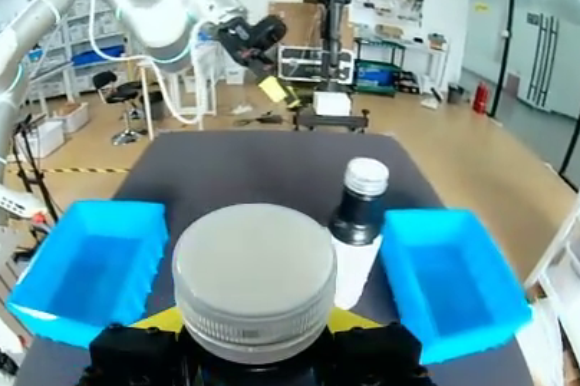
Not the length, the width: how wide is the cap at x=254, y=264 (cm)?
roughly 4 cm

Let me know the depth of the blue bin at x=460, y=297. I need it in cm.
roughly 37 cm

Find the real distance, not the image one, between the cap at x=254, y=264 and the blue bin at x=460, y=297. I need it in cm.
roughly 43 cm

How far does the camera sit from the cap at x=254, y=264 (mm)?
roughly 78 mm

